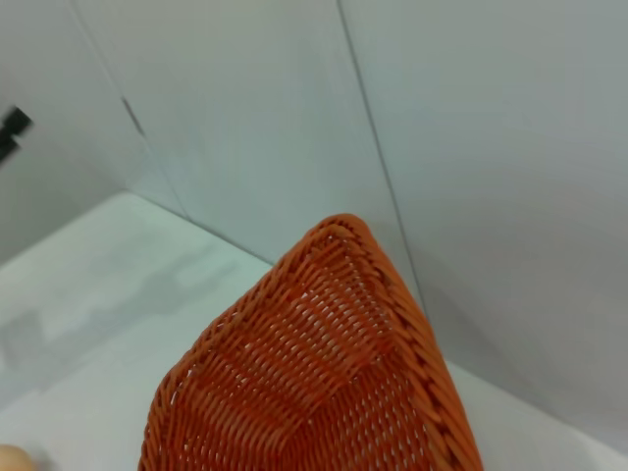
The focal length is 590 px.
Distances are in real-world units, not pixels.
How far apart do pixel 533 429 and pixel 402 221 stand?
15.5 centimetres

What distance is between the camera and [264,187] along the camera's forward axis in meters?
0.499

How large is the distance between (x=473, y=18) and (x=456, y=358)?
0.261m

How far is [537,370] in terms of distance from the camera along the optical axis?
1.193 feet

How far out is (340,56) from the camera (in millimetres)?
317

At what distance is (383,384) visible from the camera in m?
0.396

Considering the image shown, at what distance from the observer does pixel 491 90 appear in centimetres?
25.7

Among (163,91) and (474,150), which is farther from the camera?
(163,91)

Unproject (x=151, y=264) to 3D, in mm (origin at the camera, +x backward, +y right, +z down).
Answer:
(-672, -191, 31)

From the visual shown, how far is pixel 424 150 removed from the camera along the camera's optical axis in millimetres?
314

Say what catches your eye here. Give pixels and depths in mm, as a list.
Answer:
- orange basket (314,393): 418 mm

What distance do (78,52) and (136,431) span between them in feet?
1.323

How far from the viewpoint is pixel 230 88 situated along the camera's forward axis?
436mm

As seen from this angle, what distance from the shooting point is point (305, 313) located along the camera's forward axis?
1.344 feet

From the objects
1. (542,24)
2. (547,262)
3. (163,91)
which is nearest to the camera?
(542,24)

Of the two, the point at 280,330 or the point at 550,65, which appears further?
the point at 280,330

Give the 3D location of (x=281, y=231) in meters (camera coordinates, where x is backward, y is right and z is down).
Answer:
(-0.531, -0.035, -0.005)

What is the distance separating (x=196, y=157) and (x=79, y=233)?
0.303 meters
